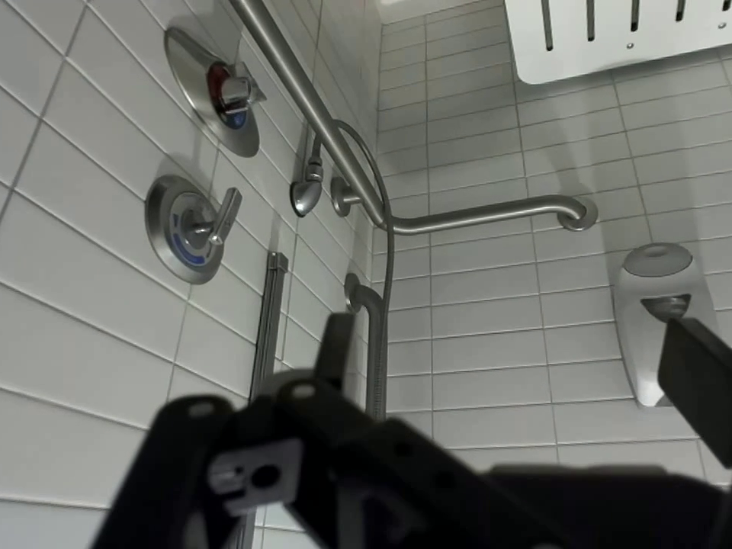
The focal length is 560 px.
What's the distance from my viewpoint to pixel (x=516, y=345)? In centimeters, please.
105.4 centimeters

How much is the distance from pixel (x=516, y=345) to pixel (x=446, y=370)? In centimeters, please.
14.3 centimeters

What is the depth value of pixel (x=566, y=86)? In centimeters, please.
129.3 centimeters

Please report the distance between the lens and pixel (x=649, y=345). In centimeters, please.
89.6 centimeters

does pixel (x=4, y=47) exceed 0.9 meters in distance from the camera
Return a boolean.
false

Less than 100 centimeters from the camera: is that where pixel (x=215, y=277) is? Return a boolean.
true

